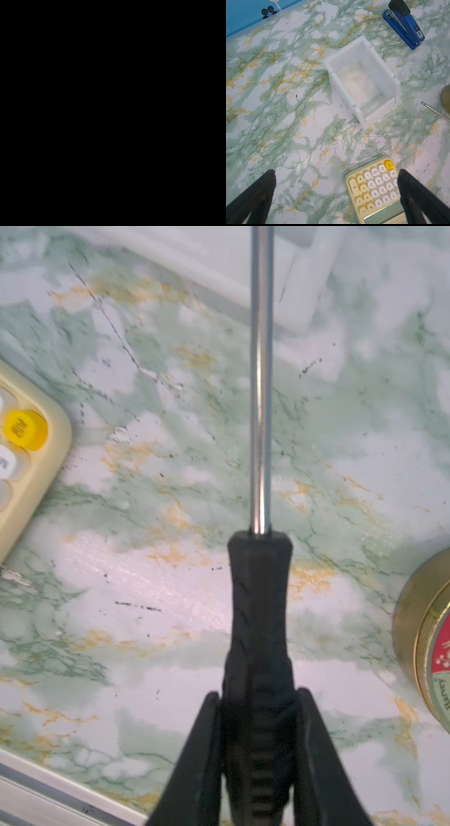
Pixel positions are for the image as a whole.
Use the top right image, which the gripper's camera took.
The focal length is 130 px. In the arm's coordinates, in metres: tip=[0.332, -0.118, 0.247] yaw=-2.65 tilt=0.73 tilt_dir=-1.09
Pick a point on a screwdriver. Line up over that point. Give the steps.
Screwdriver: pixel (439, 114)
Where the gripper would land: (332, 151)
Gap right in the picture: about 0.294 m
Gap up in the picture: about 0.087 m
Picture right, in the arm's axes = (cos(yaw), sin(yaw)) = (cos(-2.65), sin(-2.65)) = (-0.882, -0.472)
Picture up, in the arm's axes = (-sin(yaw), cos(yaw)) = (0.472, -0.882)
Move = gap right * picture right + gap up * picture up = 0.294 * (-0.882, -0.472) + 0.087 * (0.472, -0.882) = (-0.218, -0.216) m
Goal = tip + move = (0.332, -0.118) + (-0.218, -0.216) = (0.114, -0.334) m
Length of the move = sqrt((-0.218)^2 + (-0.216)^2) = 0.307 m
Already lined up (within 0.02 m)? 0.307 >= 0.02, so no
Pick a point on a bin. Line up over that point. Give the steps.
Bin: pixel (362, 79)
Where the gripper would land: (332, 151)
Gap right in the picture: about 0.086 m
Gap up in the picture: about 0.182 m
Picture right, in the arm's axes = (cos(yaw), sin(yaw)) = (cos(-2.65), sin(-2.65)) = (-0.882, -0.472)
Picture up, in the arm's axes = (-sin(yaw), cos(yaw)) = (0.472, -0.882)
Move = gap right * picture right + gap up * picture up = 0.086 * (-0.882, -0.472) + 0.182 * (0.472, -0.882) = (0.010, -0.201) m
Goal = tip + move = (0.332, -0.118) + (0.010, -0.201) = (0.342, -0.319) m
Length of the move = sqrt(0.010^2 + (-0.201)^2) = 0.201 m
Already lined up (within 0.02 m)? 0.201 >= 0.02, so no
